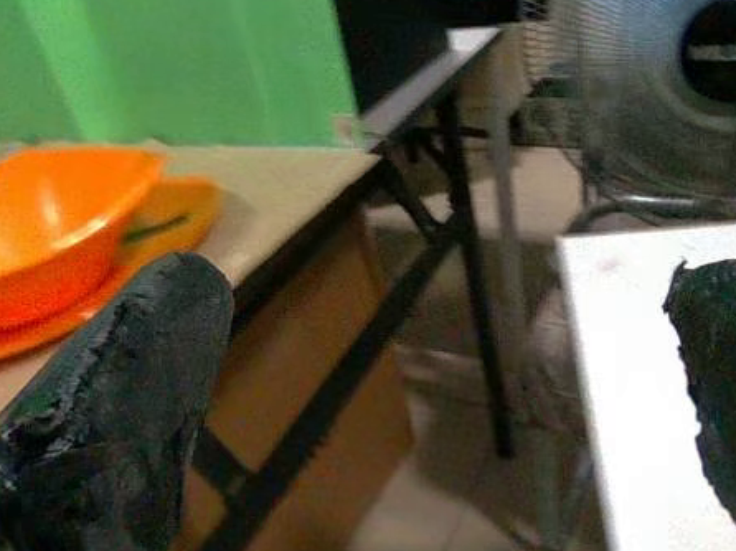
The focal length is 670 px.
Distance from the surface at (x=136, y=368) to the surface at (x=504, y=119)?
They're about 91.7 centimeters apart.
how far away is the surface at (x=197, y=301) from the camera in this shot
Around 9.1 centimeters.
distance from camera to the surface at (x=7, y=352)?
Estimated at 41.3 centimeters.
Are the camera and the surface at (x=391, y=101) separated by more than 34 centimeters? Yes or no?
Yes.
